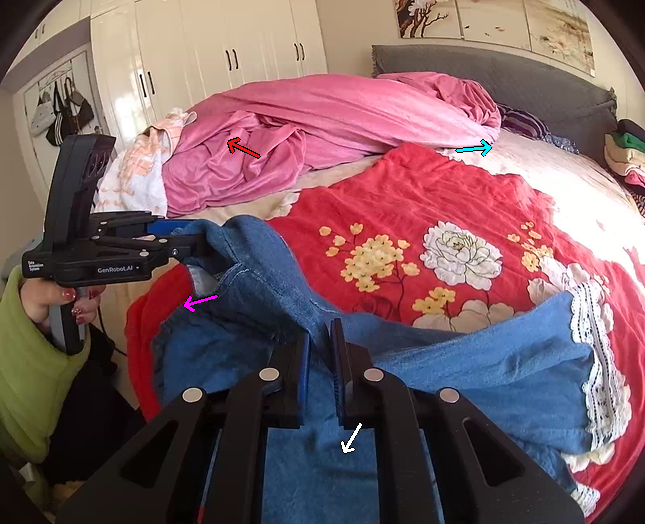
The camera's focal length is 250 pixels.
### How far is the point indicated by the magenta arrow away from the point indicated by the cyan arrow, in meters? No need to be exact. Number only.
1.05

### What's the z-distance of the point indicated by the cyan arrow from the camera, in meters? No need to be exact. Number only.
0.70

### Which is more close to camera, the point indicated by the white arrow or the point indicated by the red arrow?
point indicated by the white arrow

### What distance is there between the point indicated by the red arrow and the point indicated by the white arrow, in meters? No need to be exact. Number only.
0.62

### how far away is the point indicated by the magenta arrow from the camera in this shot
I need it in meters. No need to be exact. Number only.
0.26

